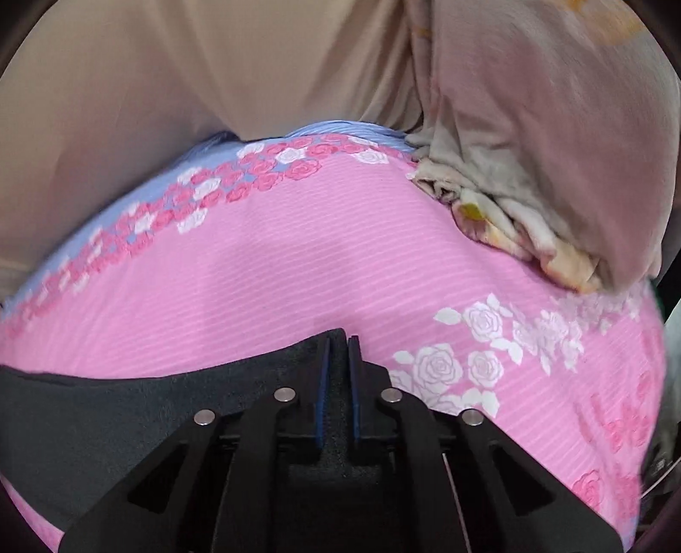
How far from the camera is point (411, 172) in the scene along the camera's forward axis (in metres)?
0.240

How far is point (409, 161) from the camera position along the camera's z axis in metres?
0.268

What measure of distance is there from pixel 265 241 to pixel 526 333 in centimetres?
18.4

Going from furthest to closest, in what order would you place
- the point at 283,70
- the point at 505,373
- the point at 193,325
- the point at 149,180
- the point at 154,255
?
the point at 149,180
the point at 283,70
the point at 154,255
the point at 193,325
the point at 505,373

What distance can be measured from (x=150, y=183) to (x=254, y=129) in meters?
0.182

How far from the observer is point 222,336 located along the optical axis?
14.1cm

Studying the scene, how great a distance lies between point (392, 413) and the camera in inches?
2.78

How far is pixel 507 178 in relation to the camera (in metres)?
0.200

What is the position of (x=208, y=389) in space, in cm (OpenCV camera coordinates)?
(-6.8, 5.8, 11.4)

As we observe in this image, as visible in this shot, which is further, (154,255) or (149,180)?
(149,180)

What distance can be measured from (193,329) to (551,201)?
11.92 inches

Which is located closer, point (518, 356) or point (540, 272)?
point (518, 356)

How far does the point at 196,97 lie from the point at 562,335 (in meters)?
0.466

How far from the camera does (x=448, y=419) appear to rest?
70 mm

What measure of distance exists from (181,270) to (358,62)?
0.308 m

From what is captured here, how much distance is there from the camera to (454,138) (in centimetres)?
24.3

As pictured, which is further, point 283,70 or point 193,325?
point 283,70

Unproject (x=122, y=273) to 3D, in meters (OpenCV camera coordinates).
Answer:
(-0.212, -0.003, 0.193)

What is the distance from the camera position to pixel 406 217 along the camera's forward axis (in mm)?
187

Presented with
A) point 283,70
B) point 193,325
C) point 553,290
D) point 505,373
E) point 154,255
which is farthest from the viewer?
point 283,70

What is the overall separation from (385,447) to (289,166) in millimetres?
258

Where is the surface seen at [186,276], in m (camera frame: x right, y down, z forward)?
(-0.117, 0.000, 0.176)

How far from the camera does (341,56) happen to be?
0.238 metres
